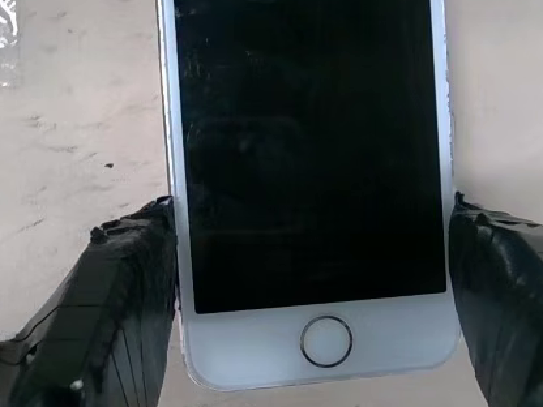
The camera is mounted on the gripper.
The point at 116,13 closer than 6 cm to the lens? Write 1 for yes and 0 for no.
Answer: 0
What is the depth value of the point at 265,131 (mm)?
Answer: 95 mm
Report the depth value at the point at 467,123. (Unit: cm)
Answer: 11.5 cm
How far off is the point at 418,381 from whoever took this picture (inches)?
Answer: 4.7 in
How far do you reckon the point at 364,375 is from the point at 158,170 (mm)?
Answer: 59 mm
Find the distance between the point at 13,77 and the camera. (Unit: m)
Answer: 0.107 m
